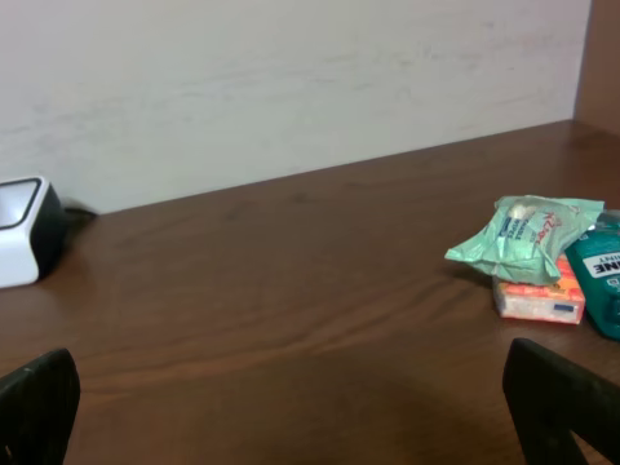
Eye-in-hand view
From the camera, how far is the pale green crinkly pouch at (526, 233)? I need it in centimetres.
The depth is 32.3 centimetres.
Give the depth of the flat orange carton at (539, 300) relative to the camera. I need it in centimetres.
Its depth is about 31.8 centimetres.
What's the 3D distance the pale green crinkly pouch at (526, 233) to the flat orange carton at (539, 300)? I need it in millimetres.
Close to 50 millimetres.
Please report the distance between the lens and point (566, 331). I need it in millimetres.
318 millimetres from the camera.
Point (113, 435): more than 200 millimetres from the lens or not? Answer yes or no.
Yes.
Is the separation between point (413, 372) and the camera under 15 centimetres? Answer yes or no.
No.
